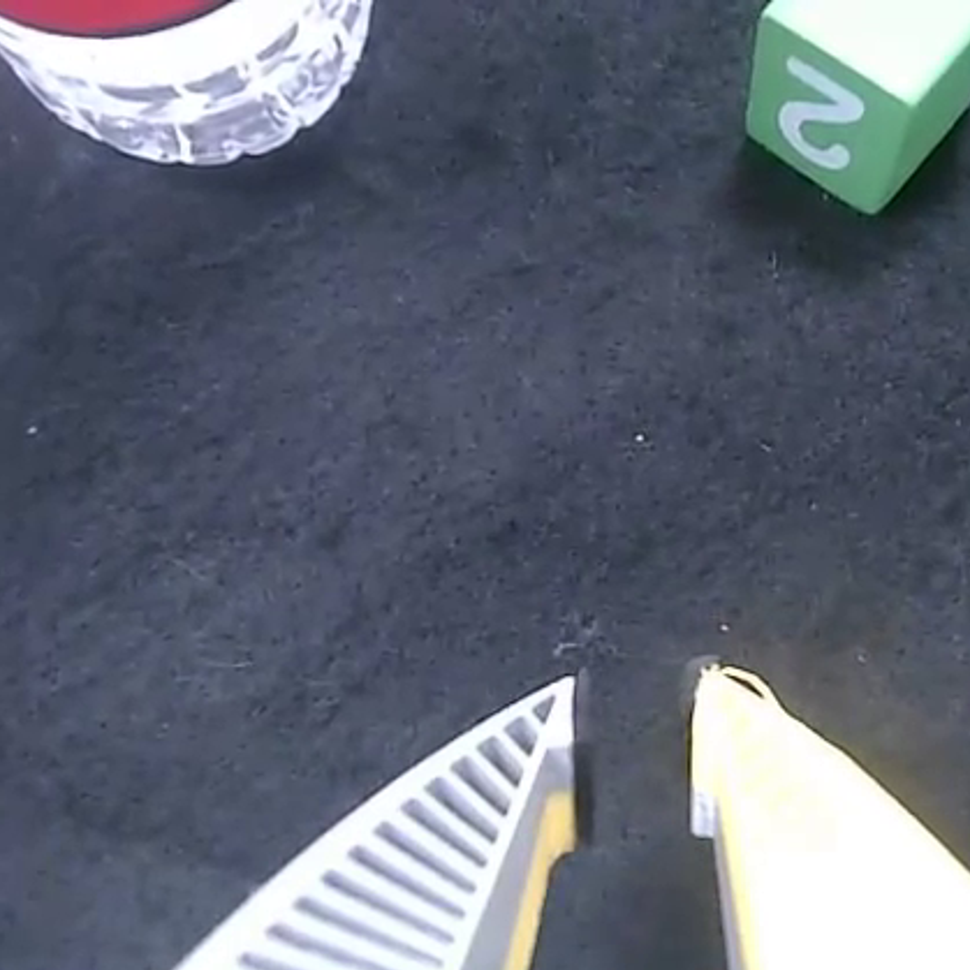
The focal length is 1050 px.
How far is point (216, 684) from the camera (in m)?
0.154
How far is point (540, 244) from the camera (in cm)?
17.2
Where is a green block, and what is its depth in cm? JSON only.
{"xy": [860, 82], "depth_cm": 15.0}
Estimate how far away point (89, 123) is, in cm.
16.7
